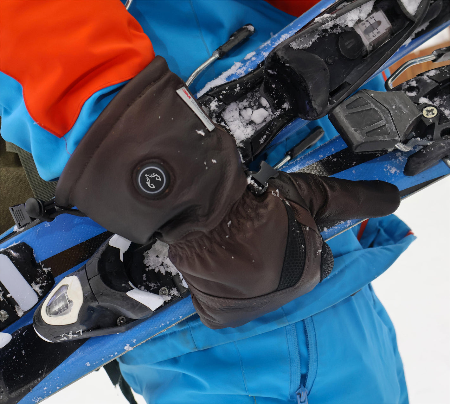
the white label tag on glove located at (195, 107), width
~7 mm
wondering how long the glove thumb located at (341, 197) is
~128 mm
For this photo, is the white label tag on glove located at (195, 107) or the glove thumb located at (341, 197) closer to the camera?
The white label tag on glove
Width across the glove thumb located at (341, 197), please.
~48 mm
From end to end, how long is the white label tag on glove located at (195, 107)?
~48 mm
